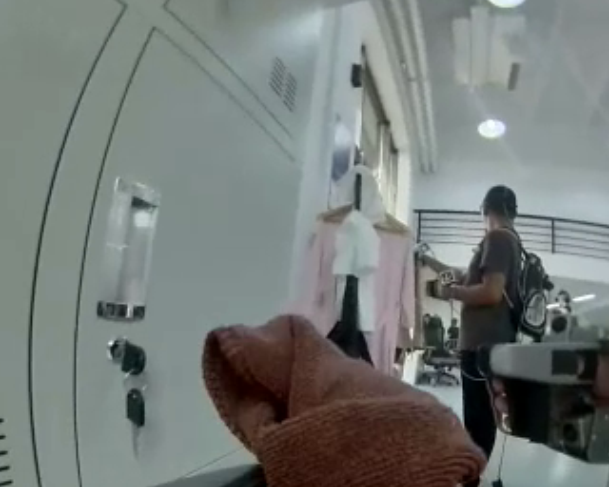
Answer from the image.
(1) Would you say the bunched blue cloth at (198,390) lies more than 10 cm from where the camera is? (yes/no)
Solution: No bunched blue cloth in view
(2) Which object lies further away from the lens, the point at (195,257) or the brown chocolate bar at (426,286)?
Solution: Not in this picture
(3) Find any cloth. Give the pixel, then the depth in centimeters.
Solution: (337,474), 5.8 cm
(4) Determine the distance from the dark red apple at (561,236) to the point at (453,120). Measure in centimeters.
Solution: Not visible
